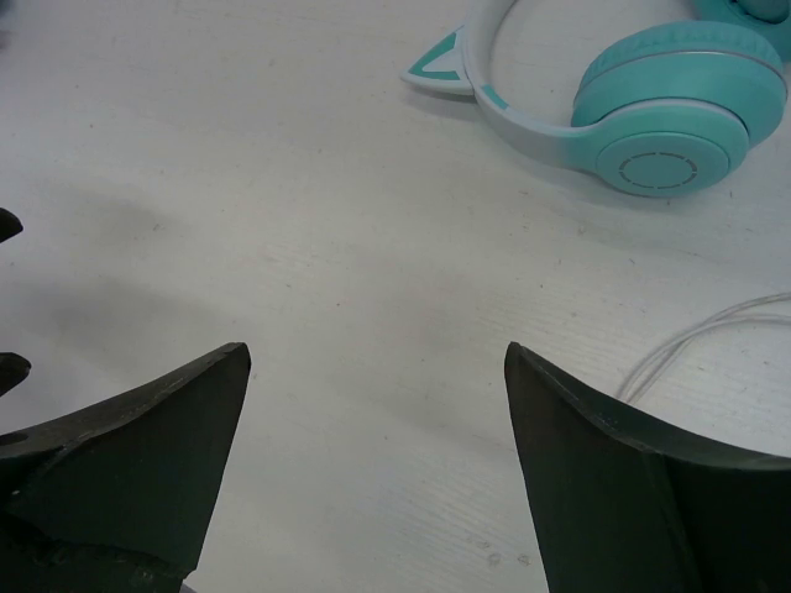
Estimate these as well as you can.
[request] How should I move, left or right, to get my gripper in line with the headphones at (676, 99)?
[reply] right
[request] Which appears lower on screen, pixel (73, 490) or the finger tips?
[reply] pixel (73, 490)
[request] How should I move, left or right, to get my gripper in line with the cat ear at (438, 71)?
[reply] right
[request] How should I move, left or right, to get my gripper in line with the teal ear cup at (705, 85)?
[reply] right
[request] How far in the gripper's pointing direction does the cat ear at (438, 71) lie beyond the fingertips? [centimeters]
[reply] 21.2
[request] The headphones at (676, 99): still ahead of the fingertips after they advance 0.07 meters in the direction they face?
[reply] yes
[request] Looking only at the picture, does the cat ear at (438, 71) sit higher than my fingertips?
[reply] yes
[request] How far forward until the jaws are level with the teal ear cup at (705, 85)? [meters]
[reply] 0.114
